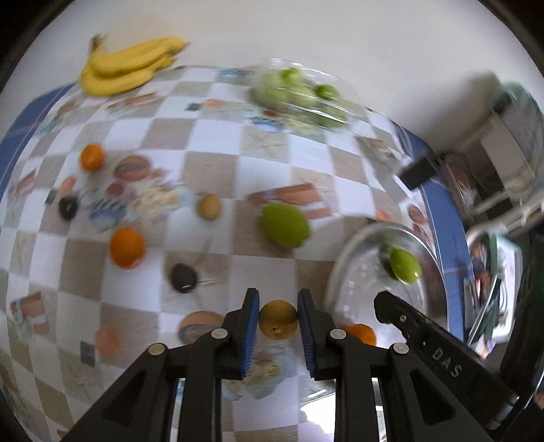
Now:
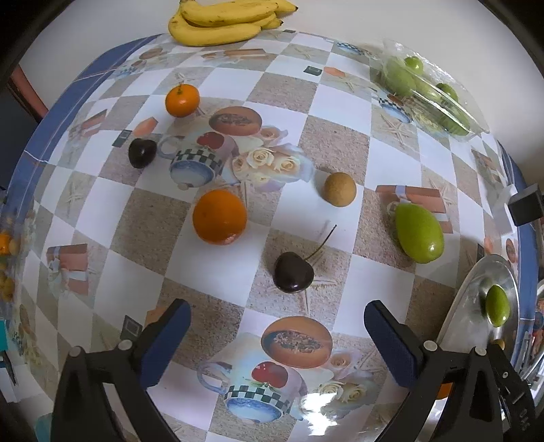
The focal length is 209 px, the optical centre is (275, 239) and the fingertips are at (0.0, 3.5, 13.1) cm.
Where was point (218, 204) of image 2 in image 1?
[123, 239]
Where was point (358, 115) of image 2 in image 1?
[229, 139]
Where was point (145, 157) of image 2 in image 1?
[70, 212]
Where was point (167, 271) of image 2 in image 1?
[101, 297]
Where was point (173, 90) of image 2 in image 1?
[84, 150]
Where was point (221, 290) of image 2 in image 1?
[140, 303]
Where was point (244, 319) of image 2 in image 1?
[160, 321]
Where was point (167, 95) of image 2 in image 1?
[81, 153]
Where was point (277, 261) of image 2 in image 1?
[172, 272]
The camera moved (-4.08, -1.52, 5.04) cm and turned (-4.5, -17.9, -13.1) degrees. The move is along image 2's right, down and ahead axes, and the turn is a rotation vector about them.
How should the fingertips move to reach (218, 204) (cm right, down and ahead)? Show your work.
Match in image 1: (123, 239)
Lens distortion: too large to triangulate
Depth ≈ 12.5 cm
Right of the camera ≈ -3.6 cm
Down from the camera ≈ -2.2 cm
From the fingertips = (right, down, depth) - fingertips = (-3.6, -2.2, 12.5) - (0.0, 3.5, 13.1) = (-3.6, -5.7, -0.6) cm
Between the fingers? no
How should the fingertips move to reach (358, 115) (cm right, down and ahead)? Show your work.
Match in image 1: (229, 139)
Lens distortion: too large to triangulate
Depth ≈ 18.6 cm
Right of the camera ≈ 9.1 cm
Down from the camera ≈ -13.5 cm
From the fingertips = (right, down, depth) - fingertips = (9.1, -13.5, 18.6) - (0.0, 3.5, 13.1) = (9.1, -17.0, 5.5) cm
Between the fingers? no
